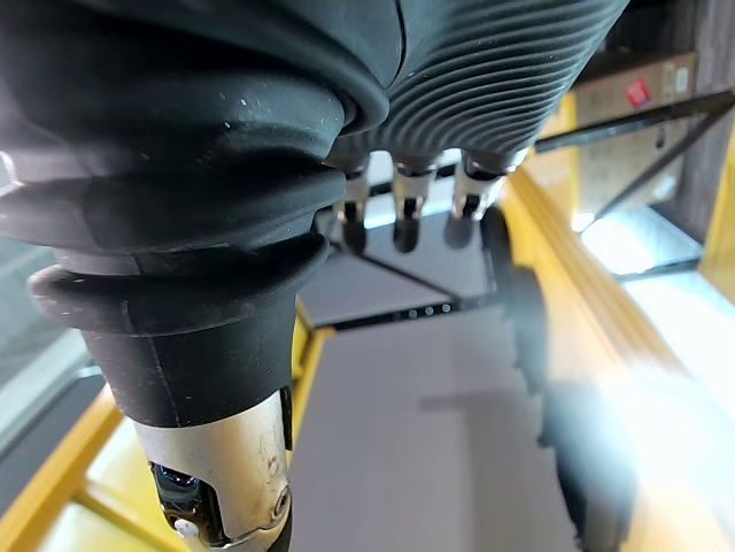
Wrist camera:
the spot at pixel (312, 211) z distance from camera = 7 centimetres
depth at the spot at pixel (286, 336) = 8 centimetres
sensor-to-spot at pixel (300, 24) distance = 5 centimetres
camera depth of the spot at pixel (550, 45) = 7 centimetres
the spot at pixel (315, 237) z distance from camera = 8 centimetres
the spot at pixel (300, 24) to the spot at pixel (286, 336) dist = 6 centimetres
